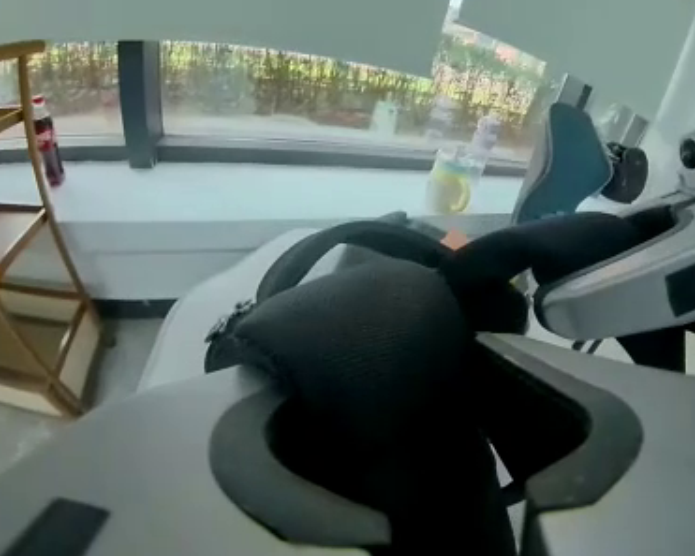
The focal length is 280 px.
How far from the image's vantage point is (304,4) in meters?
0.521

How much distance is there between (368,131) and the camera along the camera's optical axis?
1047 mm

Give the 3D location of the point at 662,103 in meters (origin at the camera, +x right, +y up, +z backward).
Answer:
(2.258, 1.123, -0.949)

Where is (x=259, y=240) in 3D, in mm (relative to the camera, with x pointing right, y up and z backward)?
(-246, 96, -799)

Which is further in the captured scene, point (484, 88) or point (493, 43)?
point (484, 88)

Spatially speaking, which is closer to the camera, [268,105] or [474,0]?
[474,0]

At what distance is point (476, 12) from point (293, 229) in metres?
0.902

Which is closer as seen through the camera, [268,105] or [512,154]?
[268,105]

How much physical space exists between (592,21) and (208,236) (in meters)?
1.690

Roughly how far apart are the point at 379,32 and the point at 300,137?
511 mm

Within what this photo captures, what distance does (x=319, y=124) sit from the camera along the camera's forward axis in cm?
99.1

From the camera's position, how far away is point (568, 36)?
0.617 metres

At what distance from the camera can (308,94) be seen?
89.4 cm

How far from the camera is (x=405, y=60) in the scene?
665mm

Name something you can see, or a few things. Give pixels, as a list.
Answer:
- padded black shoulder strap (368,354)

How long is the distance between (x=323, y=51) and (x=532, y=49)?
80.7 cm

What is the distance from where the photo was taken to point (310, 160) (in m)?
0.988

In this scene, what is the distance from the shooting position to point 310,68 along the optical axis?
823mm
